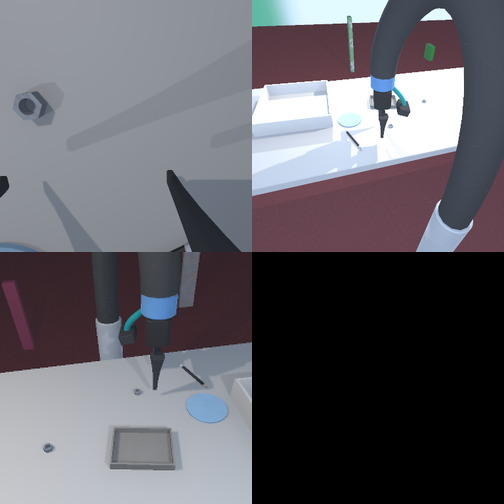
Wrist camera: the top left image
How far should the end effector advance along its axis to be level with the nut?
Answer:
About 0.020 m
Gripper aimed at the nut, within 0.03 m?
Answer:
No
